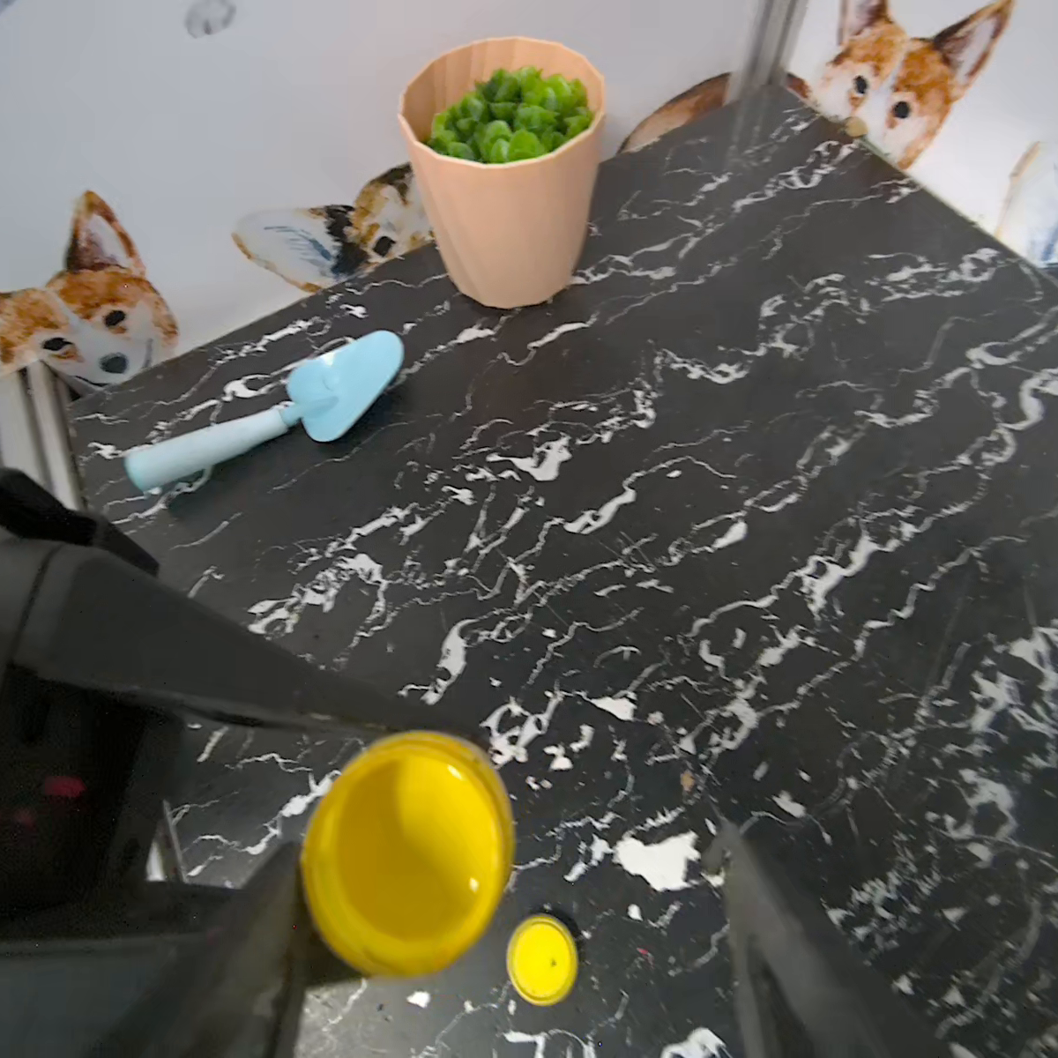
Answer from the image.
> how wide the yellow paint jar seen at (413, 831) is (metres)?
roughly 0.031 meters
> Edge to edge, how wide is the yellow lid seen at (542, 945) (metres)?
roughly 0.033 meters
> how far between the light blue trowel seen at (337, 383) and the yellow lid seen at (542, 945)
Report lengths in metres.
roughly 0.349 meters
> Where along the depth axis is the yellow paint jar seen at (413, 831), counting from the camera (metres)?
roughly 0.090 meters
